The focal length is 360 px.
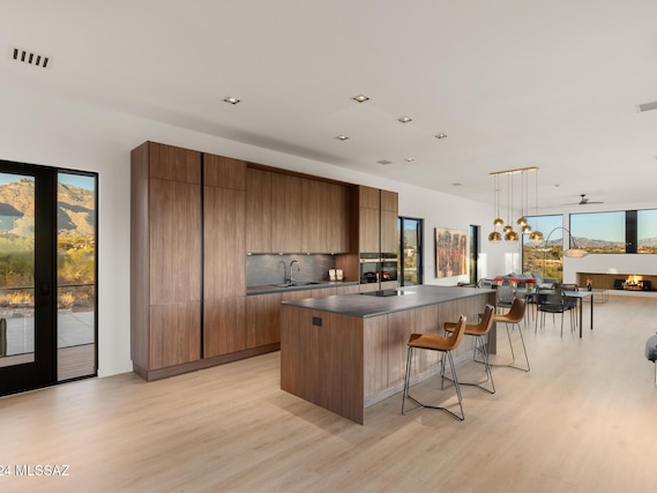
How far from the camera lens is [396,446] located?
2.75 metres

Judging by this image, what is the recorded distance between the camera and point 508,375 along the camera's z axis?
4.28 meters

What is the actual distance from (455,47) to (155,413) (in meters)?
4.10

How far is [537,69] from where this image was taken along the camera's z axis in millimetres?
3169

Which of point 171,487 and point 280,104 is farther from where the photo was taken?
point 280,104

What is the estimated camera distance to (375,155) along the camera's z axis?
619 centimetres

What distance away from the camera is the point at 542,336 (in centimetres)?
629

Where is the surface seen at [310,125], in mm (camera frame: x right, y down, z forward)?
(-238, -1597, 4755)

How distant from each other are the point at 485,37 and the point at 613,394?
376cm

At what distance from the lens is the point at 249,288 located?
18.3 feet

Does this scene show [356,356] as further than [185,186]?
No

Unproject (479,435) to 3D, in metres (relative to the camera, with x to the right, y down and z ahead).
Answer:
(1.23, 1.53, 2.88)

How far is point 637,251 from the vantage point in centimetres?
1145

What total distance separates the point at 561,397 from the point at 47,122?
616cm

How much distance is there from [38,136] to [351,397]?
166 inches

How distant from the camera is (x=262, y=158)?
5.79m

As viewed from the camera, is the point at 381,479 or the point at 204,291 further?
the point at 204,291

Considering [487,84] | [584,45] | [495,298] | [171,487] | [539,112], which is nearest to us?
[171,487]

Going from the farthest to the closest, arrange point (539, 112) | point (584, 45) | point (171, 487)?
1. point (539, 112)
2. point (584, 45)
3. point (171, 487)

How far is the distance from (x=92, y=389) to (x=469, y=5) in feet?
16.1

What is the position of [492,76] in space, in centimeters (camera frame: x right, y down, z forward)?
(154, -159, 333)

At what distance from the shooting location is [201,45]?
2928 millimetres

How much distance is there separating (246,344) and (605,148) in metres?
6.16
